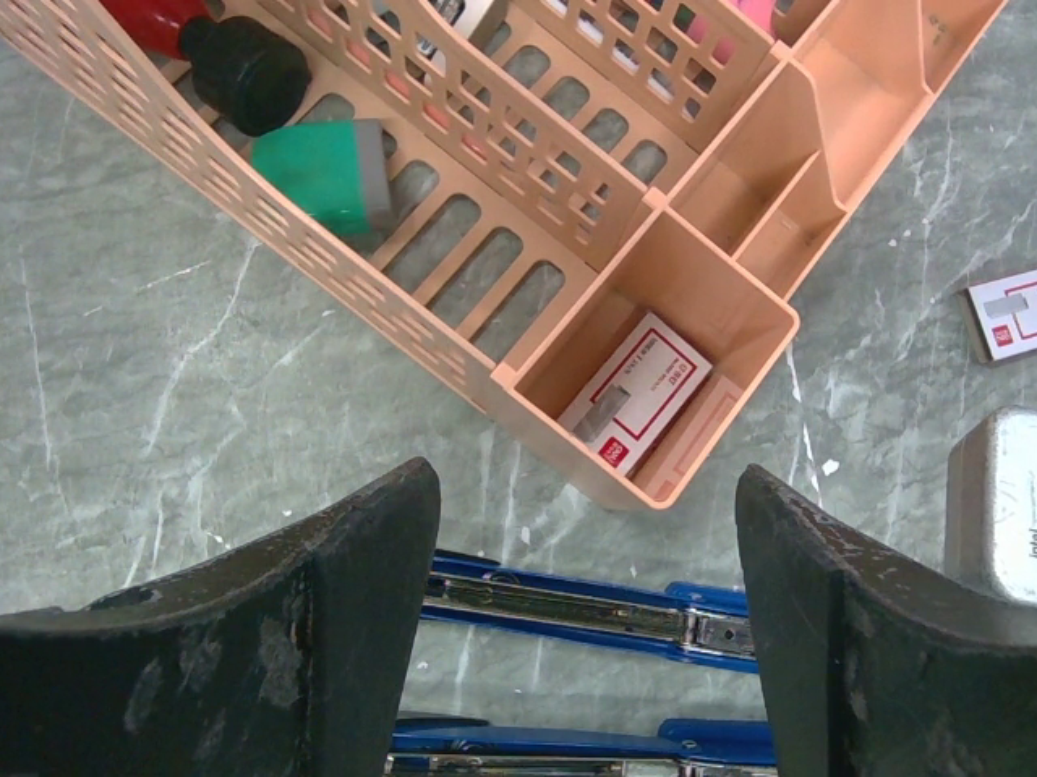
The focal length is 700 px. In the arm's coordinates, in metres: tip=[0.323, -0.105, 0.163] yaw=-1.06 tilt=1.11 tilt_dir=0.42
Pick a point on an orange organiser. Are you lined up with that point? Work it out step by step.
Orange organiser: at (780, 117)
Going straight down, the gripper lands at: (527, 508)
Error right in the picture ~ 0.089 m
Error up in the picture ~ 0.154 m
Picture right, in the arm's axes = (cos(yaw), sin(yaw)) = (cos(-1.06), sin(-1.06)) = (0.489, -0.872)
Picture up, in the arm's axes = (-sin(yaw), cos(yaw)) = (0.872, 0.489)
Move = error right * picture right + error up * picture up = 0.089 * (0.489, -0.872) + 0.154 * (0.872, 0.489) = (0.178, -0.002) m
Goal = tip + move = (0.323, -0.105) + (0.178, -0.002) = (0.501, -0.107) m
Length of the move = sqrt(0.178**2 + (-0.002)**2) = 0.178 m
Lined up (within 0.02 m)? 0.178 >= 0.02, so no
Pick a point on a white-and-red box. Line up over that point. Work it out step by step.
White-and-red box: at (637, 392)
Going straight down, the gripper lands at: (527, 508)
Error right in the picture ~ 0.043 m
Error up in the picture ~ 0.049 m
Picture right, in the arm's axes = (cos(yaw), sin(yaw)) = (cos(-1.06), sin(-1.06)) = (0.489, -0.872)
Picture up, in the arm's axes = (-sin(yaw), cos(yaw)) = (0.872, 0.489)
Move = error right * picture right + error up * picture up = 0.043 * (0.489, -0.872) + 0.049 * (0.872, 0.489) = (0.064, -0.014) m
Goal = tip + move = (0.323, -0.105) + (0.064, -0.014) = (0.387, -0.119) m
Length of the move = sqrt(0.064**2 + (-0.014)**2) = 0.066 m
Already lined up (within 0.02 m)? 0.066 >= 0.02, so no
